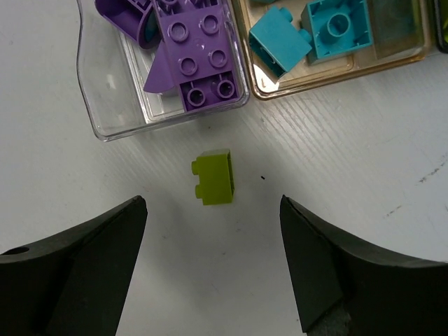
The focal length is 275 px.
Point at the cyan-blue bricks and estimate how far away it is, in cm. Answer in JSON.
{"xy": [280, 45], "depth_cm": 15.0}
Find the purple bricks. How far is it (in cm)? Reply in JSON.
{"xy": [199, 49], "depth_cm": 13.6}
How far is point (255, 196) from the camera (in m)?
0.204
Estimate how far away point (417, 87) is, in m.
0.182
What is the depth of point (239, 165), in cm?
20.1
